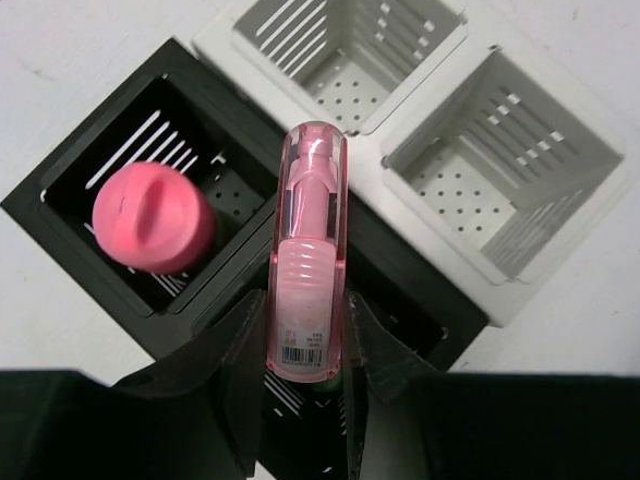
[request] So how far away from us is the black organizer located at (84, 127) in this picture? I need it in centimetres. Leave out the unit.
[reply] 18.9
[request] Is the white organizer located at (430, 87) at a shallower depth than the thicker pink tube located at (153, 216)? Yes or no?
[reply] no
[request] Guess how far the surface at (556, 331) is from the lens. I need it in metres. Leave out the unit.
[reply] 0.301
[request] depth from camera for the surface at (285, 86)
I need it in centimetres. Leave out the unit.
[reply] 19.1
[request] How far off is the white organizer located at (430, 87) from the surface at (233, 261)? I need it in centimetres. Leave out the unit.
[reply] 11.4
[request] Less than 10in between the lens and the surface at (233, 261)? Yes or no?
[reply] yes
